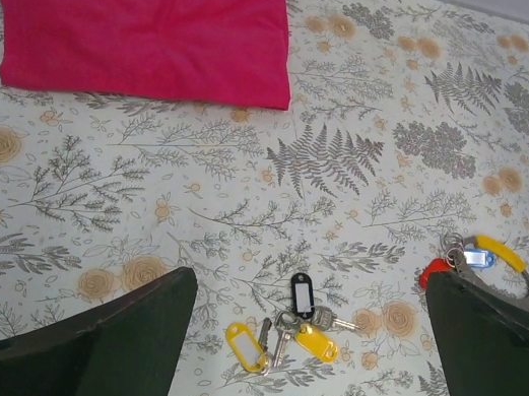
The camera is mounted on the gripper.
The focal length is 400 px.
Does the end effector need a leftward or rightward shift to align with the red cloth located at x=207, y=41? Reply in plain English.

Relative to the gripper, the red cloth is on the left.

Moving forward 40 millimetres along where it's aimed, does the hand stay short of the yellow key located at x=311, y=338?

yes

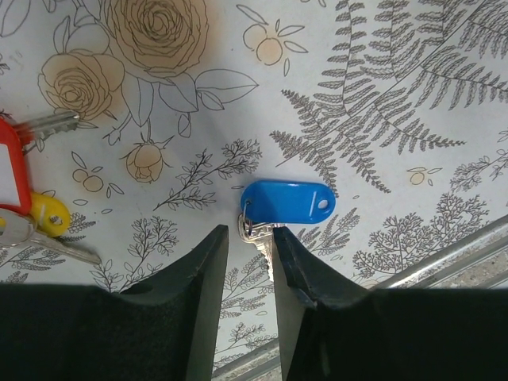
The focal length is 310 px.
Does the end effector need a leftward or rightward shift to align with the blue key? Reply in plain English.

Relative to the gripper, the blue key is on the right.

Moving forward 30 millimetres along where it's aimed, does the hand stay short of the blue key?

no

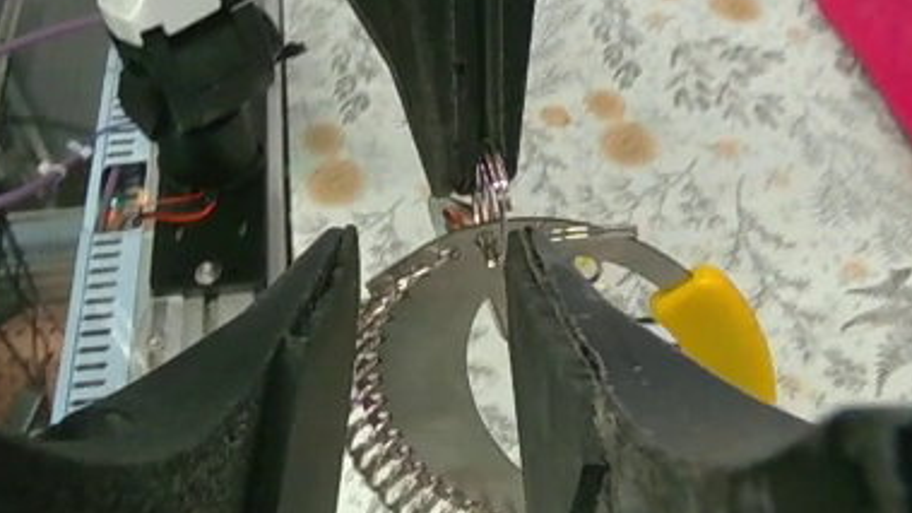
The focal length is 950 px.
Does the end effector need a leftward or rightward shift to align with the yellow plastic-headed key? Reply in plain English.

Relative to the gripper, the yellow plastic-headed key is on the right.

Moving forward 30 millimetres along where it's aimed, does the hand stay short of the yellow plastic-headed key?

no

